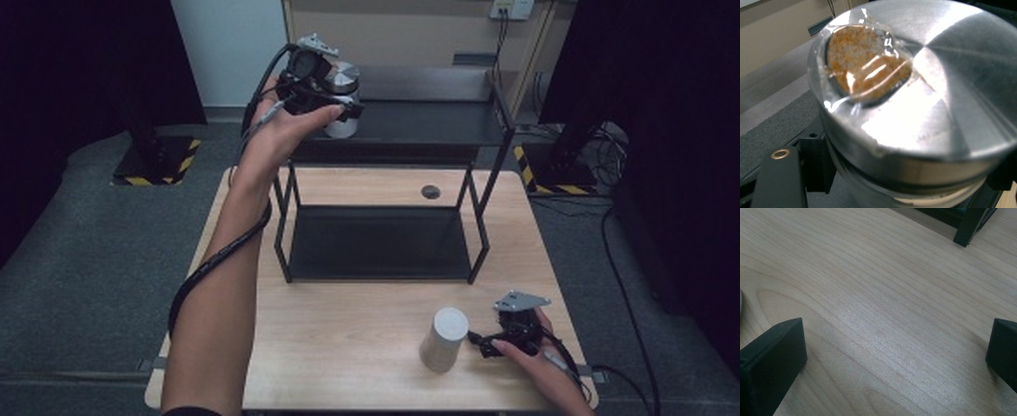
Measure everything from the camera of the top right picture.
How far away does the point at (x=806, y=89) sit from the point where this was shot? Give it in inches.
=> Its depth is about 61 inches.
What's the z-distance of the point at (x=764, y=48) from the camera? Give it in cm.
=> 119 centimeters from the camera.
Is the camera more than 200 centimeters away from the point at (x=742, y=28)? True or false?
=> false
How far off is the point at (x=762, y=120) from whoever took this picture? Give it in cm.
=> Looks like 140 centimeters.
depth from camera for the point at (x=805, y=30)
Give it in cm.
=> About 129 centimeters from the camera.
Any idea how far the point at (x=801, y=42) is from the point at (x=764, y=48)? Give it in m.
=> About 0.23 meters.
